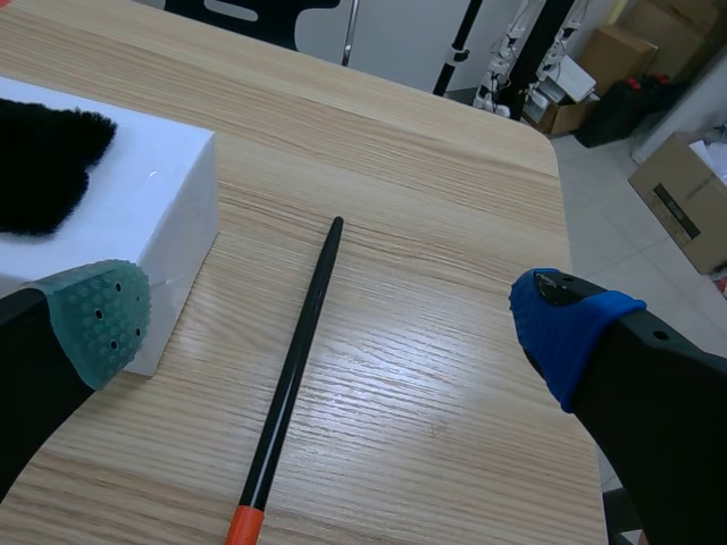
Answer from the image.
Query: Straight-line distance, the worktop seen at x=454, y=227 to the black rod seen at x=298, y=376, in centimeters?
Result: 17.3 cm.
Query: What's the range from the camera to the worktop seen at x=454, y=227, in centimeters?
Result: 34.4 cm.
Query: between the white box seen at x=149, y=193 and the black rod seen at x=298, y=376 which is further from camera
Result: The black rod.
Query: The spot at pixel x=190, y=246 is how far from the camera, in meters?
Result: 0.242 m.
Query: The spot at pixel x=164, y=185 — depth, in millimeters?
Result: 207 mm.
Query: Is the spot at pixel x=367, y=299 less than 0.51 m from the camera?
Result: Yes.
